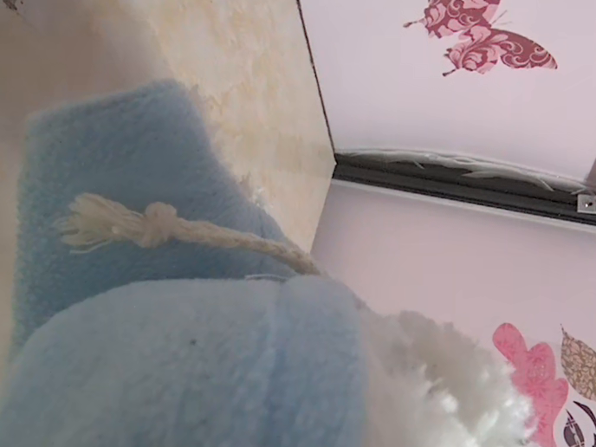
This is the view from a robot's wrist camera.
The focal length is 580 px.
**Question:** Could you work out the distance between the spot at [198, 64] and the spot at [452, 78]? I need it in inches.
**Answer:** 16.4

**Question:** Checking: how far is the spot at [564, 320] from my camera right now? I need it in inches.
**Answer:** 31.7

**Question:** Estimate the camera's range to the spot at [452, 78]. I need it in inches.
**Answer:** 30.7

**Question:** Checking: how far is the spot at [545, 345] from my camera right now? I need it in inches.
**Answer:** 31.4

